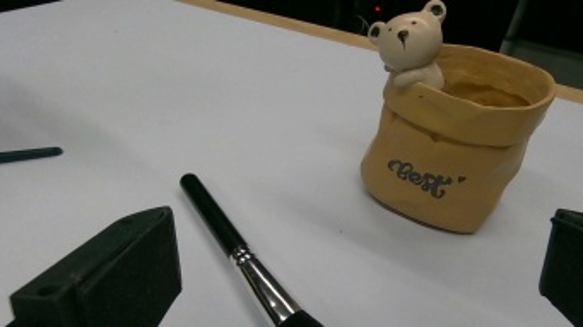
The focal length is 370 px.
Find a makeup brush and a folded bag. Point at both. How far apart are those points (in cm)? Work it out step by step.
Makeup brush: pixel (262, 286), depth ~ 16.3 cm
Folded bag: pixel (455, 146), depth ~ 16.8 cm
Difference in the image plane ~ 10.7 cm
Depth difference = 16.8 - 16.3 = 0.5 cm
Straight-line distance = sqrt(difference in the image plane**2 + depth difference**2) = sqrt(10.7**2 + 0.5**2) = 10.7 cm
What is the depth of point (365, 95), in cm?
33.2
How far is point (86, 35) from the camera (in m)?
0.415
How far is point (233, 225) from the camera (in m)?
0.205
